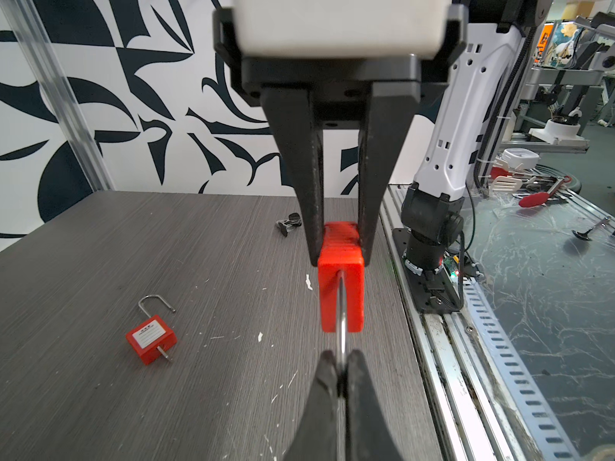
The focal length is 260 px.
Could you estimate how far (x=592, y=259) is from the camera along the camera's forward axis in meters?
0.44

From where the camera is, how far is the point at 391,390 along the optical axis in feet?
0.99

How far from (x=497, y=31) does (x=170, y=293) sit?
1.810ft

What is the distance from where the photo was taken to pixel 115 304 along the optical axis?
1.402 ft

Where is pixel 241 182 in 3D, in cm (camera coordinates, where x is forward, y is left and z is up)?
(74.5, 17.7, 12.8)

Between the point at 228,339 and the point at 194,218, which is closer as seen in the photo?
the point at 228,339

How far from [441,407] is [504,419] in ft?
0.22

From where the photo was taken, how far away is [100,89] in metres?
0.64

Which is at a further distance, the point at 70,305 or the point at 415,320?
the point at 70,305

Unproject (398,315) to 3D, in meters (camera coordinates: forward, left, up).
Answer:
(0.382, -0.140, -0.120)

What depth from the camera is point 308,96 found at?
0.10 metres

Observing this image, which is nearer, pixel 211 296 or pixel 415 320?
pixel 415 320

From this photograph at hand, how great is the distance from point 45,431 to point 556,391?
0.56 meters

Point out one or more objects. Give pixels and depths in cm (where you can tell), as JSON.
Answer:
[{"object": "table", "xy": [80, 259], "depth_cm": 51.1}, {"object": "red padlock", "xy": [330, 299]}, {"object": "steel shackle", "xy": [343, 343], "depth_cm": 9.4}]

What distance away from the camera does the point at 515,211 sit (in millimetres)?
575

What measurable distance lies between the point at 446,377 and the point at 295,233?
0.35 m

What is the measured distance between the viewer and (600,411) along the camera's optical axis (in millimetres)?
258

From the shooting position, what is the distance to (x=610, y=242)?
472 mm
